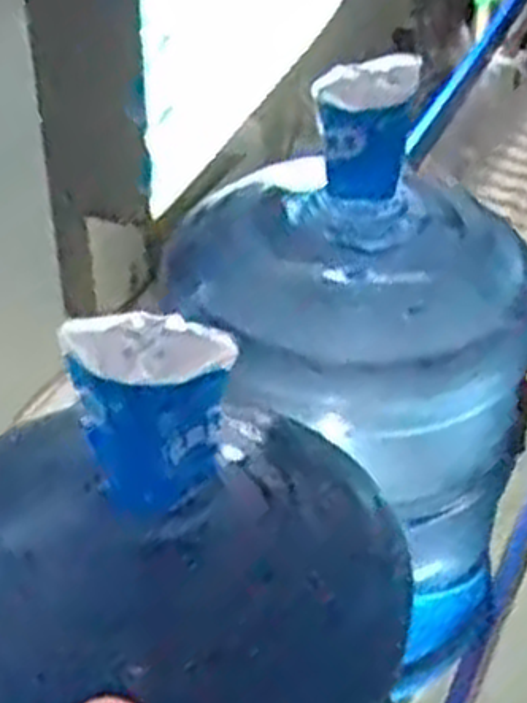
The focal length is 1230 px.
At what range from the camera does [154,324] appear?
1.889 feet

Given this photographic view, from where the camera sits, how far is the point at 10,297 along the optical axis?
5.277 ft

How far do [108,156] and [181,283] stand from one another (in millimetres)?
649

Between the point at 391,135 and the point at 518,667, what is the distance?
140.7 centimetres

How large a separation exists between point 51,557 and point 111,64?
2.770 feet

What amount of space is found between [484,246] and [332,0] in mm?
1220

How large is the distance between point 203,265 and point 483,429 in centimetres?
23.2

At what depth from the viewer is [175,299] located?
82.6 cm

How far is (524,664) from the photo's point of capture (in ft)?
6.495

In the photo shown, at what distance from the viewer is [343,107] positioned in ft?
2.573

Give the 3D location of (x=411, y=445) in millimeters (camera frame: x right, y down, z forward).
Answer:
(102, 64, 836)

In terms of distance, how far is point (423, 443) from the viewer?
0.840 meters

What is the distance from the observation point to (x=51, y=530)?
2.098 feet

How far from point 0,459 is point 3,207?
37.60 inches

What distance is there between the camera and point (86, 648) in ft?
2.119

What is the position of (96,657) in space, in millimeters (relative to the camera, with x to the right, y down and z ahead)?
(-85, 158, 643)

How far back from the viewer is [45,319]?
1.610m

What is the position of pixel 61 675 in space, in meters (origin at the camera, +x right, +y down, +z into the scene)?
(-0.103, 0.166, 0.644)
